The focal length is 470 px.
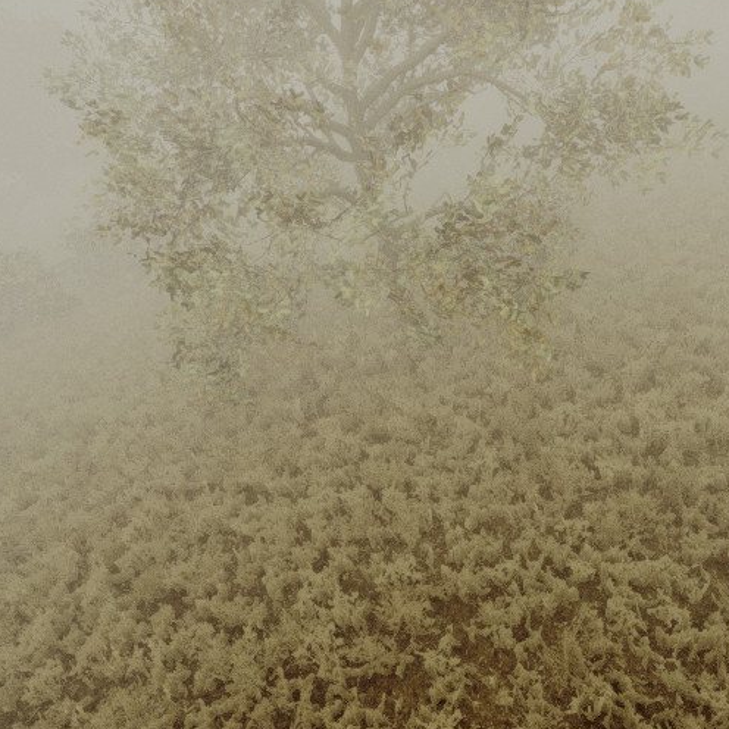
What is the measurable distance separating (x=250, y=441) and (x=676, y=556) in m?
7.67

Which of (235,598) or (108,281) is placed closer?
(235,598)

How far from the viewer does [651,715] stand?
5.00 m

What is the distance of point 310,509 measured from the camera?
8.20 metres

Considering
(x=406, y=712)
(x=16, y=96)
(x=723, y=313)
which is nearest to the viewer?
(x=406, y=712)

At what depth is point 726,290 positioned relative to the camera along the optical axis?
1054 cm

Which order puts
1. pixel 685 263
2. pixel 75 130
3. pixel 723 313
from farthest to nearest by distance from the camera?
pixel 75 130, pixel 685 263, pixel 723 313

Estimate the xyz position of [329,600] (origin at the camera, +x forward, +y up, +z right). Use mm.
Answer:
(6554, -3251, -457)

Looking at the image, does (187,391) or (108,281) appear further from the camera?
(108,281)

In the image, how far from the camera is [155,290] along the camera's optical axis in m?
18.8

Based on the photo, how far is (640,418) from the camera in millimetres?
7878

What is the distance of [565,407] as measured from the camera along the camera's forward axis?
819 cm

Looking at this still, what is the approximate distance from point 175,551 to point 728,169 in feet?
69.3

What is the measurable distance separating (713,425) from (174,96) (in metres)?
10.1

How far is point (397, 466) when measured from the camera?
27.5ft

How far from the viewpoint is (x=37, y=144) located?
106 ft

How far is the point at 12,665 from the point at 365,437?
6415mm

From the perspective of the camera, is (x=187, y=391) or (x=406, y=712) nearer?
(x=406, y=712)

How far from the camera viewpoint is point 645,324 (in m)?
10.1

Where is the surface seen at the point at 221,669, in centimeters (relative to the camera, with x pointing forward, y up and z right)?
(648, -409, -190)

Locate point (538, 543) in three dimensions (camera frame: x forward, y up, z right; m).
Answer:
(6.92, -2.67, 2.62)
